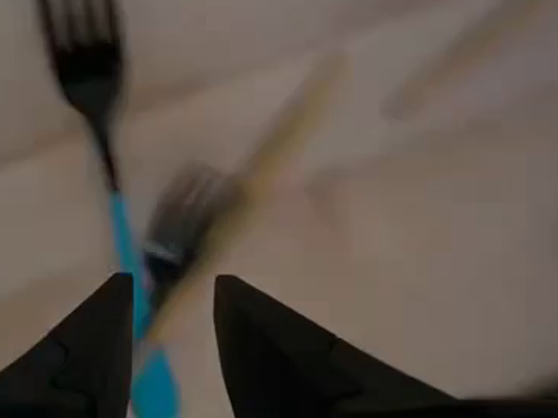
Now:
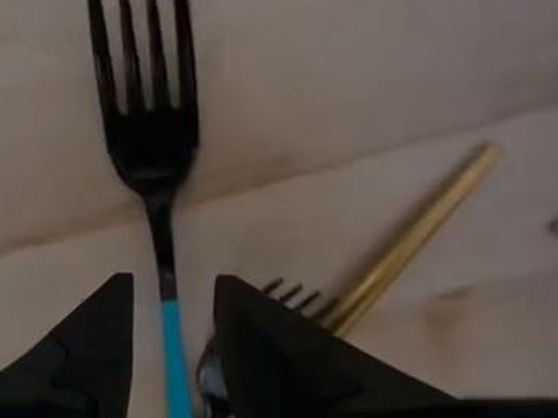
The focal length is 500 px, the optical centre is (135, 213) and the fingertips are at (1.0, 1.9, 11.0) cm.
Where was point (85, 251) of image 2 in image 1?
[46, 165]
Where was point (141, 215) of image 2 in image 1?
[88, 131]
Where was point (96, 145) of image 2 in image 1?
[46, 76]
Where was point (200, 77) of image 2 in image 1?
[124, 12]
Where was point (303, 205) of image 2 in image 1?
[209, 109]
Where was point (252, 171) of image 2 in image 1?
[169, 86]
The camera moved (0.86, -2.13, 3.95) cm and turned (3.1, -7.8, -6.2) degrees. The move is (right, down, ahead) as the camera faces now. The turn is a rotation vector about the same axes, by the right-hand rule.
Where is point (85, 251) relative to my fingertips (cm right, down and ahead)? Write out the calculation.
Match in image 1: (46, 165)
Lens distortion: small
Corrected for the turn = (46, 165) rotated by (-3.1, 7.8, 6.2) degrees = (119, 187)
Disparity in y = 187 − 251 = -64 px
Pixels from centre = 187 − 213 = -26 px
Depth = (focal length × move down − pixels from centre × move ahead) ÷ disparity = (500 × (-2.13) − (-26) × 3.95) ÷ (-64) = (-1065 − (-102.7)) ÷ (-64) = -962.3 ÷ (-64) = 15.0 cm
Right of the camera = (x − centre x) × depth ÷ focal length = (85 − 135) × 15.0 ÷ 500 = -1.5 cm
Down from the camera = (y − centre y) × depth ÷ focal length = (251 − 213) × 15.0 ÷ 500 = 1.1 cm
From the fingertips = (right, down, depth) − fingertips = (-1.5, 1.1, 15.0) − (1.0, 1.9, 11.0) = (-2.5, -0.8, 4.0) cm
If I closed now, would that point be between the fingertips? no
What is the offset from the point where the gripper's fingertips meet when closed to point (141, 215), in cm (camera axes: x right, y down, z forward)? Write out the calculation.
Match in image 1: (88, 131)
Lens distortion: small
Corrected for the turn = (88, 131) rotated by (-3.1, 7.8, 6.2) degrees = (164, 158)
Disparity in y = 158 − 215 = -57 px
Pixels from centre = 158 − 213 = -55 px
Depth = (focal length × move down − pixels from centre × move ahead) ÷ disparity = (500 × (-2.13) − (-55) × 3.95) ÷ (-57) = (-1065 − (-217.25)) ÷ (-57) = -847.75 ÷ (-57) = 14.9 cm
Right of the camera = (x − centre x) × depth ÷ focal length = (141 − 135) × 14.9 ÷ 500 = 0.2 cm
Down from the camera = (y − centre y) × depth ÷ focal length = (215 − 213) × 14.9 ÷ 500 = 0.1 cm
From the fingertips = (right, down, depth) − fingertips = (0.2, 0.1, 14.9) − (1.0, 1.9, 11.0) = (-0.8, -1.8, 3.9) cm
If I closed now, would that point be between the fingertips? no
